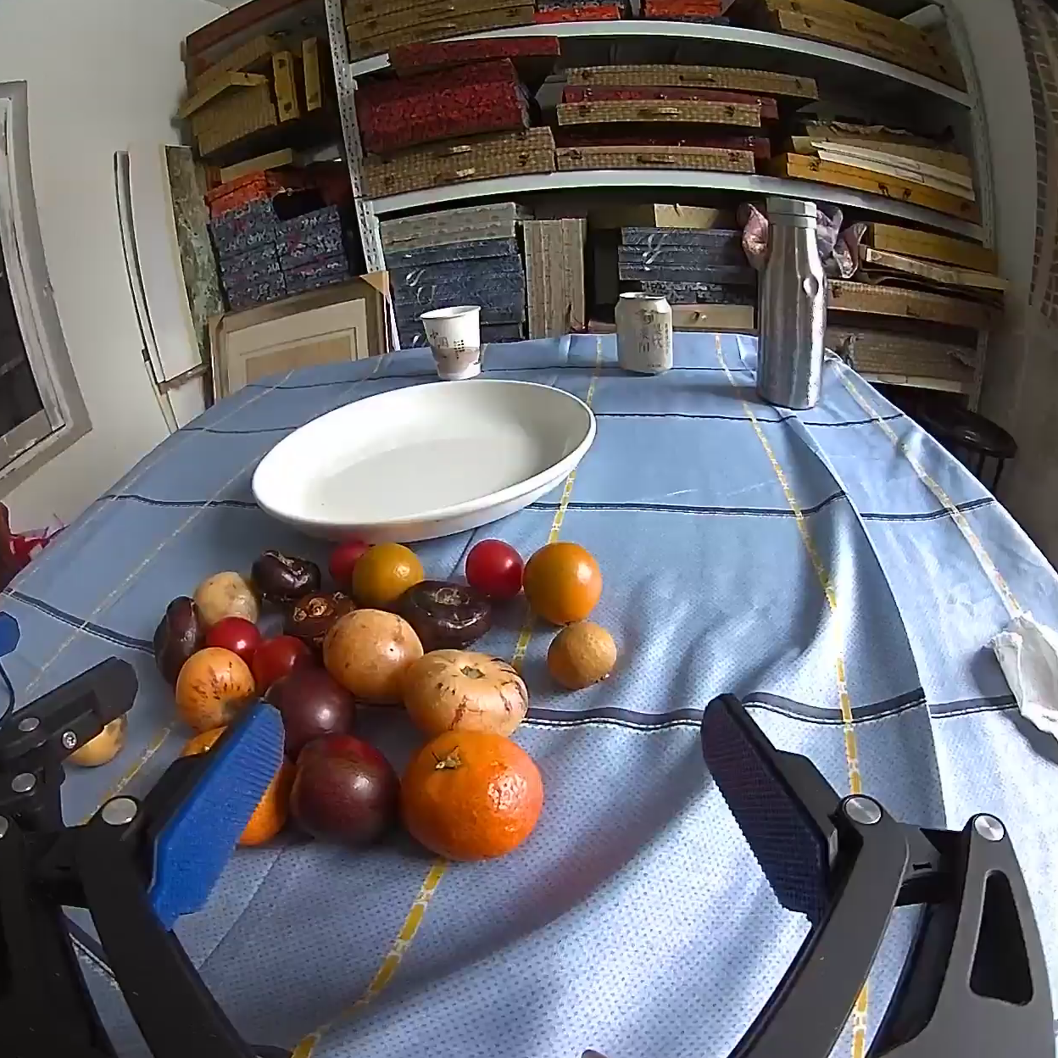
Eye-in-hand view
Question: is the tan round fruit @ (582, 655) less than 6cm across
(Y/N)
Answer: Y.

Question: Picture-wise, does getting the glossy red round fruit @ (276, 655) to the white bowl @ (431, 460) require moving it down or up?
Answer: Up.

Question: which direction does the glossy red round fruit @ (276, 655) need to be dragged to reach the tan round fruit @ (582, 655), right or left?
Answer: Right.

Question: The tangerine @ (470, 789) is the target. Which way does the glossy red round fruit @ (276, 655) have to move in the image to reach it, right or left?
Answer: Right.

